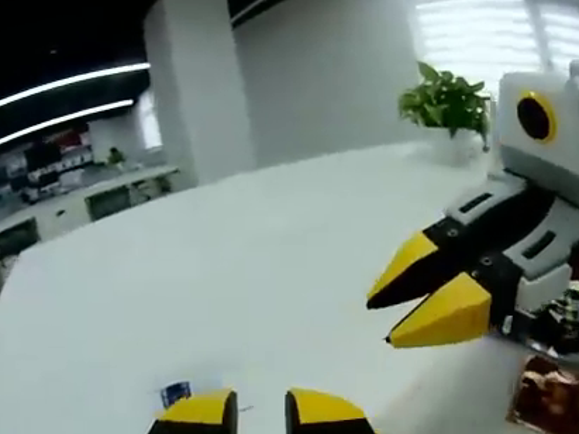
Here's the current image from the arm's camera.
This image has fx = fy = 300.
the white table at <257, 279> distance to camera	0.3 m
the surface at <73, 88> z distance from camera	3.7 m
the surface at <228, 127> vs the potted plant at <447, 104> closest	The potted plant at <447, 104>
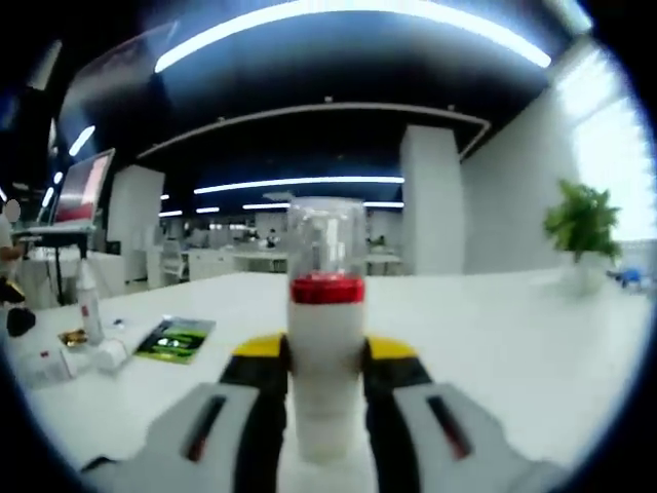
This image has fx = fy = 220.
the surface at <310, 86> distance to camera	2.1 m
the upright white pump bottle at <326, 339> z distance from camera	0.1 m
the surface at <510, 240> vs the surface at <316, 249> closest	The surface at <316, 249>
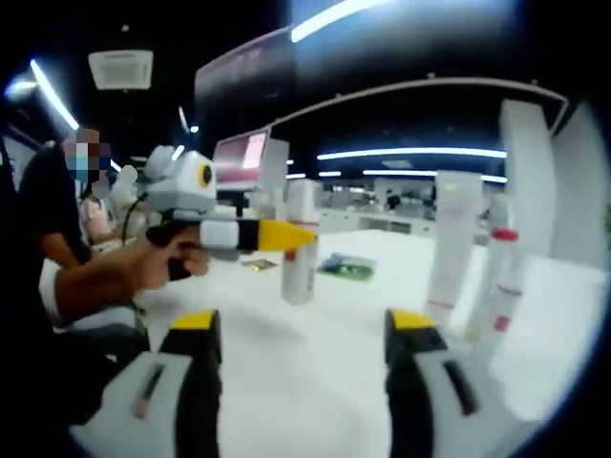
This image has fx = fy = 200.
the surface at <350, 178> distance to camera	5.4 m
the surface at <429, 134> z distance from camera	3.3 m
the surface at <307, 386> vs the surface at <423, 119> closest	The surface at <307, 386>
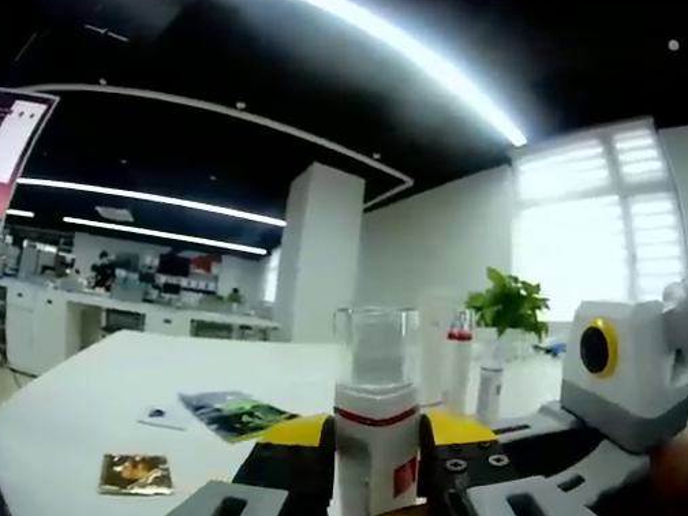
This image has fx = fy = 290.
the potted plant at <508, 305> distance to camera	0.9 m
the green leaflet at <235, 415> z distance from camera	0.3 m
the surface at <421, 139> vs the surface at <254, 119> closest	The surface at <254, 119>
